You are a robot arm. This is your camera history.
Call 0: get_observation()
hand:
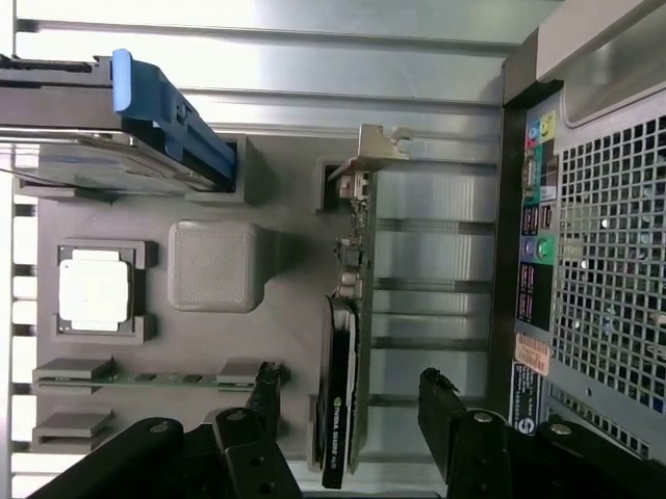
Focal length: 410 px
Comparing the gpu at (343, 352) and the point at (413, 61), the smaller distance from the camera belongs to the gpu at (343, 352).
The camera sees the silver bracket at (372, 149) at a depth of 14.6 cm.
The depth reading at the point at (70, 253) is 25.2 cm.
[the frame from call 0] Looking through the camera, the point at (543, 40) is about 21.2 cm away.
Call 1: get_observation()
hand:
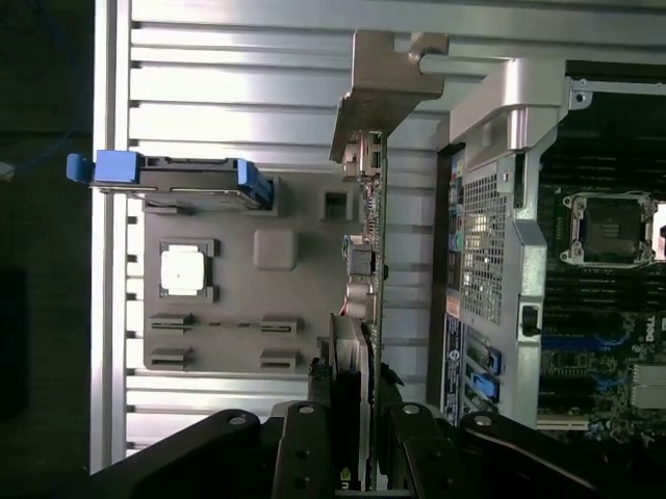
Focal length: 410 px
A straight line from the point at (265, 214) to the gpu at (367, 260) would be 25.3 cm long.
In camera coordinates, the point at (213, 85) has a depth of 42.2 cm.
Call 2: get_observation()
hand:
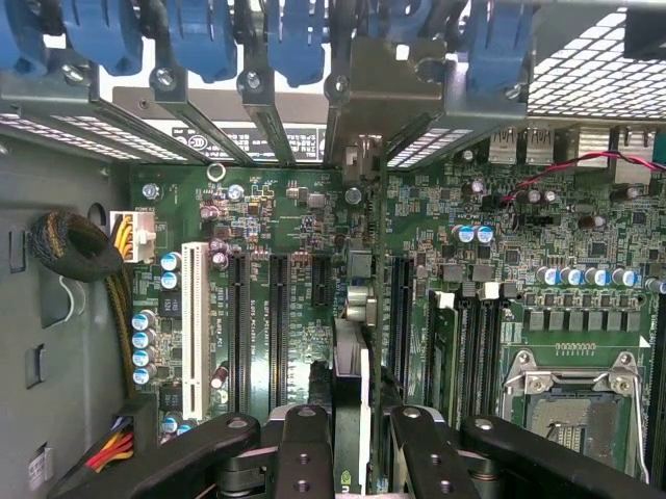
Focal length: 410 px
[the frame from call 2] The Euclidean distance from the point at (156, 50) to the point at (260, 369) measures 15.9 cm.
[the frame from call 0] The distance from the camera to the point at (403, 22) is 26.9 cm.
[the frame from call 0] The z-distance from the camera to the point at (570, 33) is 18.8 cm.
